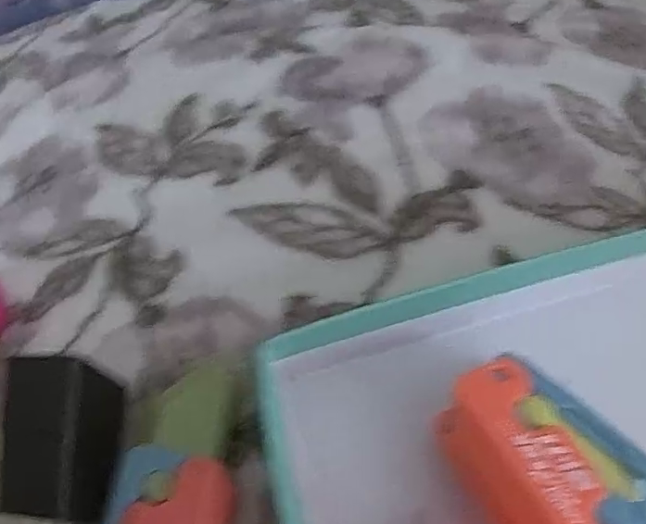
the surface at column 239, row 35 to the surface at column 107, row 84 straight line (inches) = 3
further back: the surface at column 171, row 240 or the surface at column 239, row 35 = surface at column 239, row 35
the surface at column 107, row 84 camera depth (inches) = 11
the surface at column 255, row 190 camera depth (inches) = 9
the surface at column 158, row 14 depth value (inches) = 12
